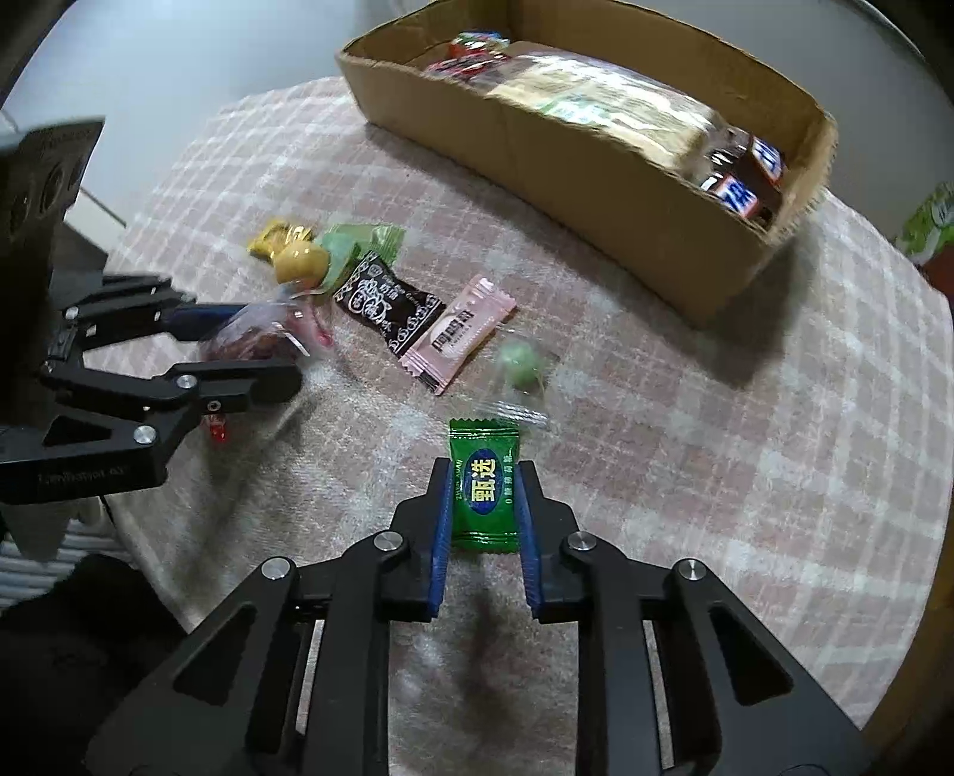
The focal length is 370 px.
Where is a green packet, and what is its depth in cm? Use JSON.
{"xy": [485, 448], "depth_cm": 12.3}
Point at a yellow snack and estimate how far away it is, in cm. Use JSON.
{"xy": [303, 259], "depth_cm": 15.1}
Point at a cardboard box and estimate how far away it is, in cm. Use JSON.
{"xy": [697, 254], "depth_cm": 9.9}
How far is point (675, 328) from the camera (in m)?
0.13
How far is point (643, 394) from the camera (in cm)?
12.8
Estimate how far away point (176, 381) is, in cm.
9.1
